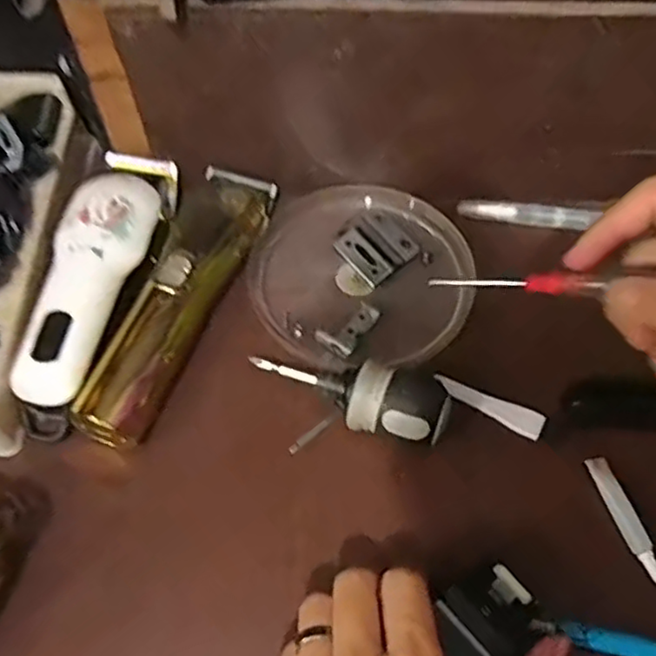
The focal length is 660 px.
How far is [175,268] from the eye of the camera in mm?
367

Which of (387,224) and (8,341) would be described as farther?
(387,224)

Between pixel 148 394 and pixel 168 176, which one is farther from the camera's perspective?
pixel 168 176

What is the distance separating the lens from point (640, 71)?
1.189ft

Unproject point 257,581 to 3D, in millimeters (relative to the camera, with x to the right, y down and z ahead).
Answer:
(-36, 128, 322)

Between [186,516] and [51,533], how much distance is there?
0.219 feet

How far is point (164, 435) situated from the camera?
13.99 inches

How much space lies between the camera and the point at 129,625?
0.301 meters

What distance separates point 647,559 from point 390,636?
0.505ft

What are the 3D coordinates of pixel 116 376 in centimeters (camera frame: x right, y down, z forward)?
(-11.0, 2.6, 34.5)

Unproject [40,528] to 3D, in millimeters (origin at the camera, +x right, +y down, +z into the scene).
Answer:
(-145, 102, 327)

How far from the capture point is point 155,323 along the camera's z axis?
0.357 metres

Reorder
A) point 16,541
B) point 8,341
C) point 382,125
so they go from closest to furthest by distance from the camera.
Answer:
point 16,541
point 8,341
point 382,125

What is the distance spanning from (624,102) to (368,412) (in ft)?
0.749

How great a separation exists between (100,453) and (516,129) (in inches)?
12.02

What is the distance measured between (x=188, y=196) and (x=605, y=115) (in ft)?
0.833

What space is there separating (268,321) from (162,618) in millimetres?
171

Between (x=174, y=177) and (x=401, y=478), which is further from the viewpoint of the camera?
(x=174, y=177)

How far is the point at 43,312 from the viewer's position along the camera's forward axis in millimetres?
355

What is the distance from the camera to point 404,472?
0.349 meters

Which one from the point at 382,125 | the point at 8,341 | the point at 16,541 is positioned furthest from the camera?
the point at 382,125

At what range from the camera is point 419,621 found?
250 millimetres

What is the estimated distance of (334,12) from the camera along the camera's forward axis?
1.117 feet
